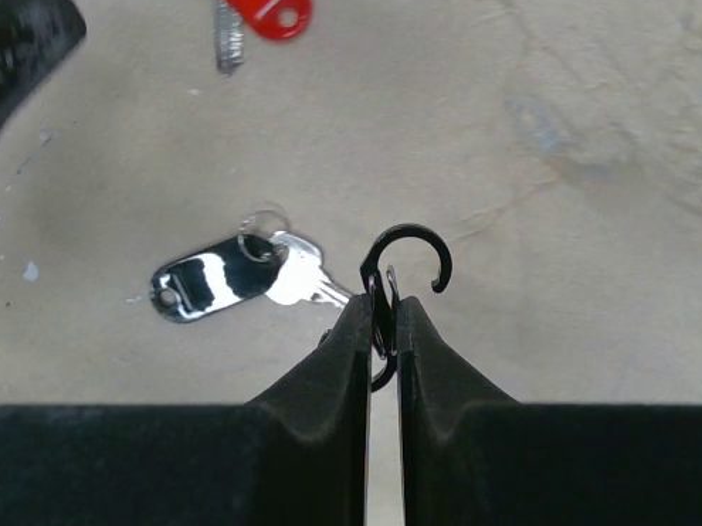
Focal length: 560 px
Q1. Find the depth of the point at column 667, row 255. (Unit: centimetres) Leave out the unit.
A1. 18.8

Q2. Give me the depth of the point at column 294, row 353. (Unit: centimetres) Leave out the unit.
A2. 20.6

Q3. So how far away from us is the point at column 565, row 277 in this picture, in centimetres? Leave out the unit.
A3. 19.3

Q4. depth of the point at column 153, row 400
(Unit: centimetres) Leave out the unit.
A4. 21.4

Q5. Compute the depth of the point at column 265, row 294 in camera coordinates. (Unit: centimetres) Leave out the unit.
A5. 20.0

